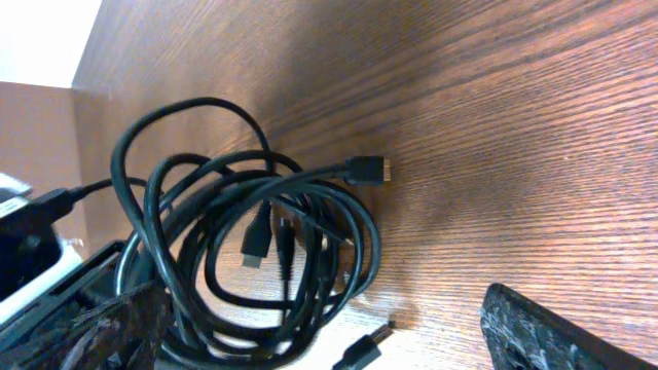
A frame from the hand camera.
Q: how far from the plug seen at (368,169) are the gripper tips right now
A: 9.8 cm.
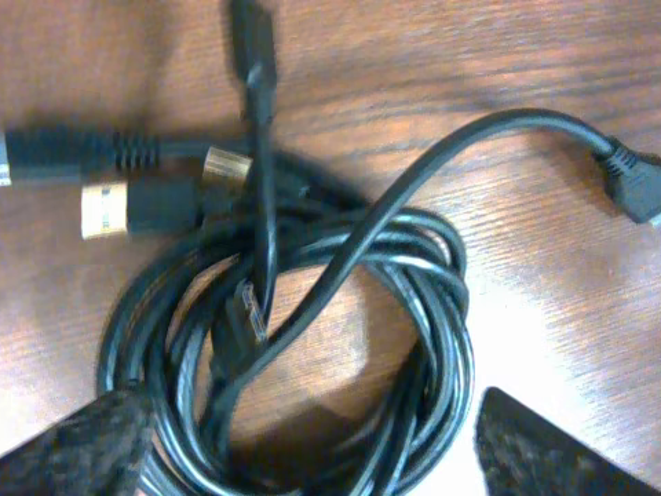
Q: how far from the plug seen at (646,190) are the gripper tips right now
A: 15.2 cm.
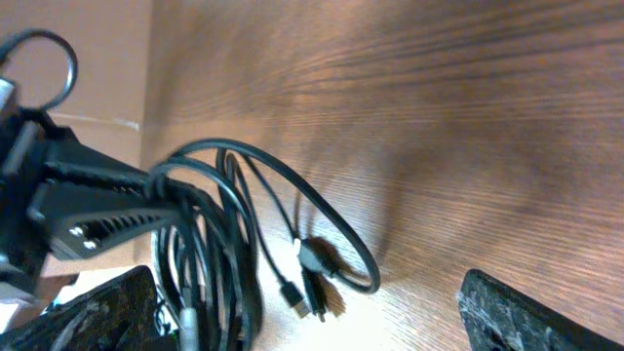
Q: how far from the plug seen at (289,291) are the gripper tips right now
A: 20.8 cm.
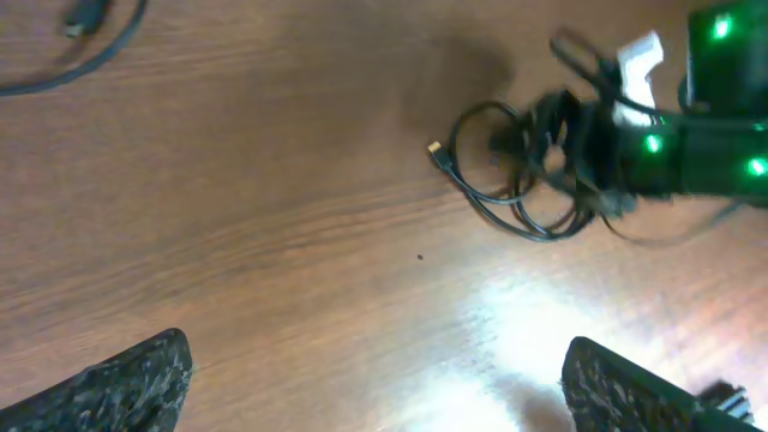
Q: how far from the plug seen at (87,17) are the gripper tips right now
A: 35.9 cm.
